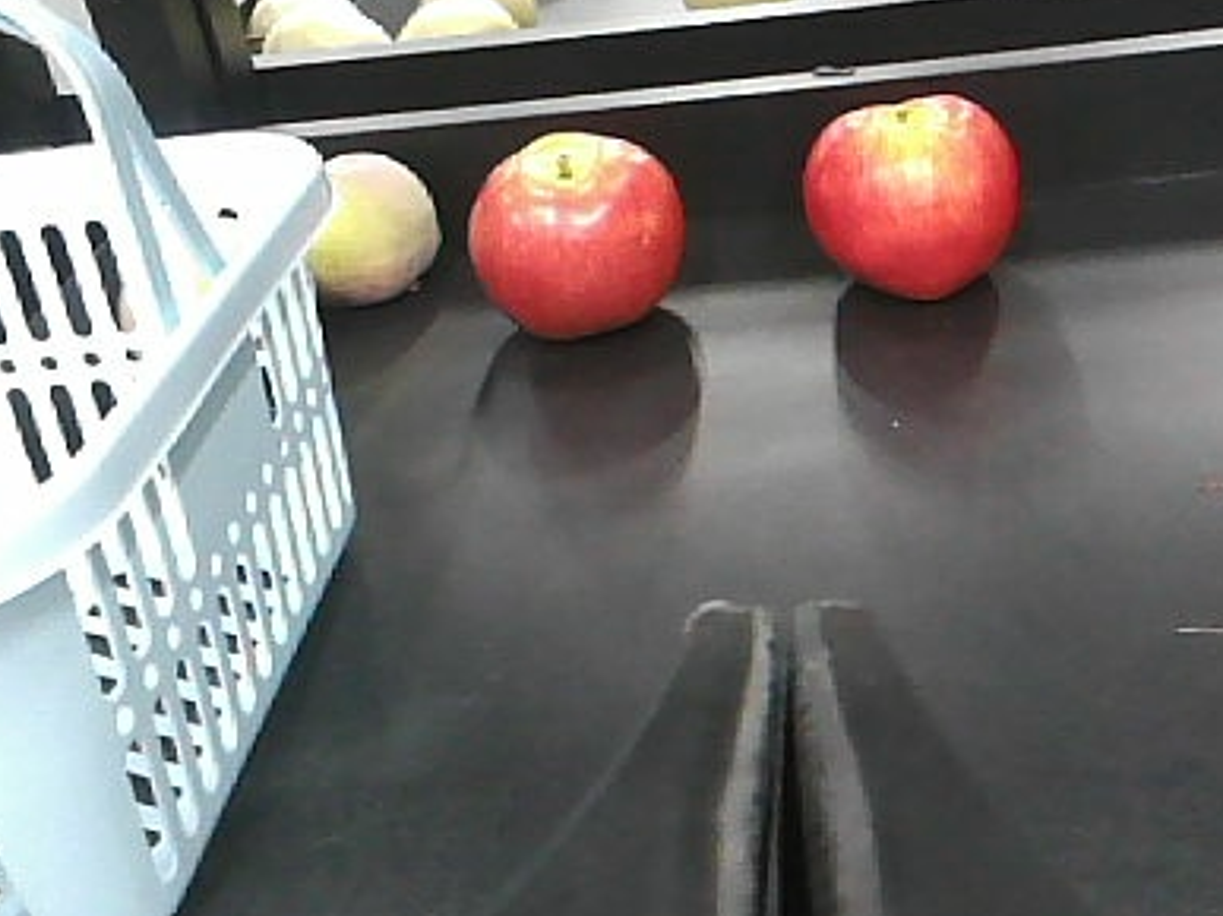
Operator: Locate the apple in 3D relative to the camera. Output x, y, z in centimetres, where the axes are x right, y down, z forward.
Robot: (-8.7, -4.7, 68.5)
